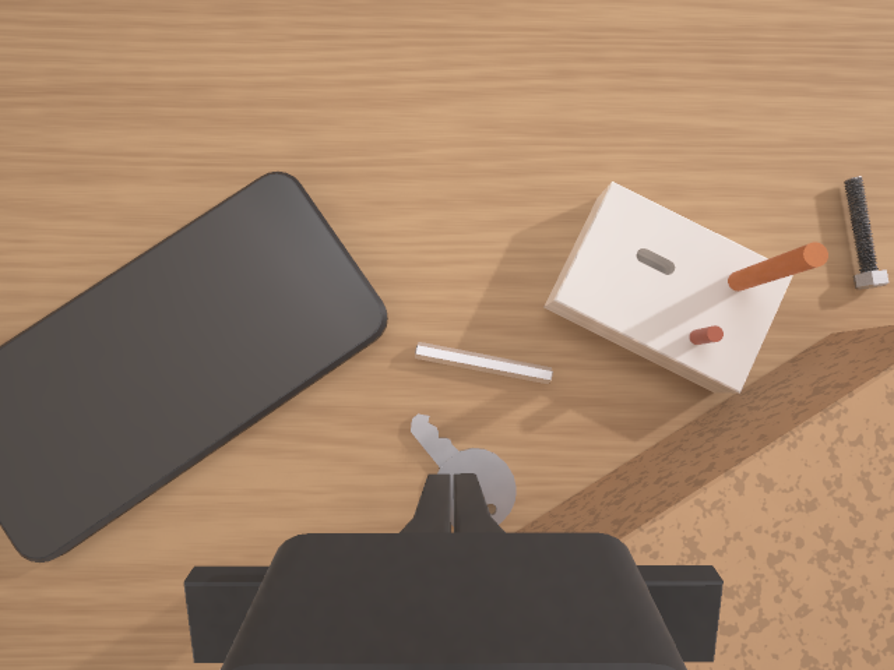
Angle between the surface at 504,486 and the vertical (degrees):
90 degrees
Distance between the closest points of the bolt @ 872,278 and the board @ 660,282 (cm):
3 cm
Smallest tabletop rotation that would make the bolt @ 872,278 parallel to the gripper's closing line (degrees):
84 degrees
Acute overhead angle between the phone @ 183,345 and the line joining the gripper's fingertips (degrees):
35 degrees
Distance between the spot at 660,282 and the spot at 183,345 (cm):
16 cm
